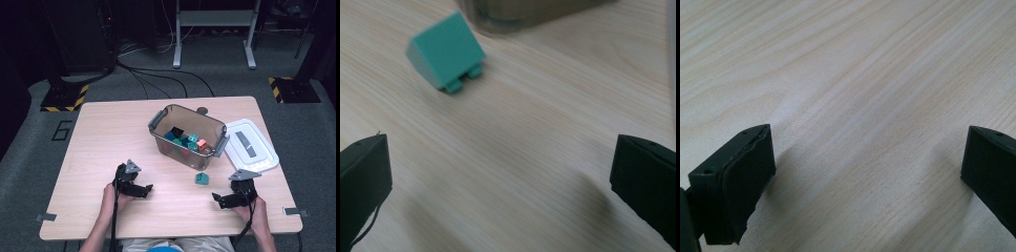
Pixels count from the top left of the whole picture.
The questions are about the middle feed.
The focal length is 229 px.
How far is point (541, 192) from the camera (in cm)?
10.3
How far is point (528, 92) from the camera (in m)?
0.132
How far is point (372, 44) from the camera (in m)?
0.162
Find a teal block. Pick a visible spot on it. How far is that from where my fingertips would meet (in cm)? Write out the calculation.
Where the fingertips would meet: at (498, 139), depth ≈ 11.2 cm
Teal block: at (446, 49), depth ≈ 12.3 cm
Forward = object depth - fingertip depth = 12.3 - 11.2 = 1.1 cm
Right of the fingertips ≈ -2.7 cm
Down from the fingertips ≈ -4.7 cm
Straight-line distance = √(forward² + right² + down²) = √(1.1² + (-2.7)² + (-4.7)²) = 5.5 cm
